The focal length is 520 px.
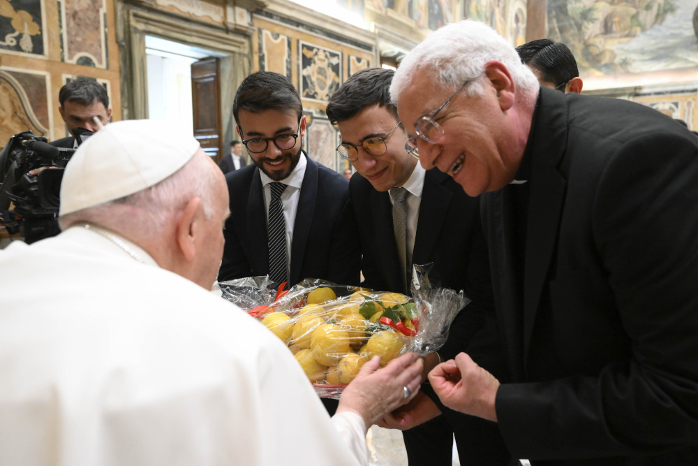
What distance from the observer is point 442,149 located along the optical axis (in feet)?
5.16

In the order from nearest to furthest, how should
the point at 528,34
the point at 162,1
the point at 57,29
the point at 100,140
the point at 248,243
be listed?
the point at 100,140 → the point at 248,243 → the point at 57,29 → the point at 162,1 → the point at 528,34

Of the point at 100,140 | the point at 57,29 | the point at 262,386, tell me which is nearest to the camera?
the point at 262,386

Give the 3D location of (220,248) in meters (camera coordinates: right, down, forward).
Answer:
(-0.35, 0.04, 1.41)

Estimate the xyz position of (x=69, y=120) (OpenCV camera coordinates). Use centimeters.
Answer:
(-214, -86, 396)

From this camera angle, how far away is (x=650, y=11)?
19.4 meters

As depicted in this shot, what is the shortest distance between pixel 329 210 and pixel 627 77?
21065 millimetres

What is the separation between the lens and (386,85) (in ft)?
7.18

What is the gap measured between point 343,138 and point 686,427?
1.64m

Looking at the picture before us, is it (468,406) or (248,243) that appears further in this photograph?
(248,243)

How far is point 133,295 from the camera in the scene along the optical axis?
102 cm

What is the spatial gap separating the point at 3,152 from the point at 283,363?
9.83 ft

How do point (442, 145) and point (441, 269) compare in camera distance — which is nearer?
point (442, 145)

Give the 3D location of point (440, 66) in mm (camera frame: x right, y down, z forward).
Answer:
(255, -466, 1450)

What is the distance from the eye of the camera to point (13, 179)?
10.1 feet

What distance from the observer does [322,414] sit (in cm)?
117

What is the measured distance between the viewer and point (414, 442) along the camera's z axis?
246cm

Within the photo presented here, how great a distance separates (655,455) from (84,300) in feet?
4.81

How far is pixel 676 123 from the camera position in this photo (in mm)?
1297

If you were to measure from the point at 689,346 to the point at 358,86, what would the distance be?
1515 mm

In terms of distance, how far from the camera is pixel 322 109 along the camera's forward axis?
449 inches

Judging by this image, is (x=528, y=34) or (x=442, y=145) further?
(x=528, y=34)

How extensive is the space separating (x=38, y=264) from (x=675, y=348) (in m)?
1.42
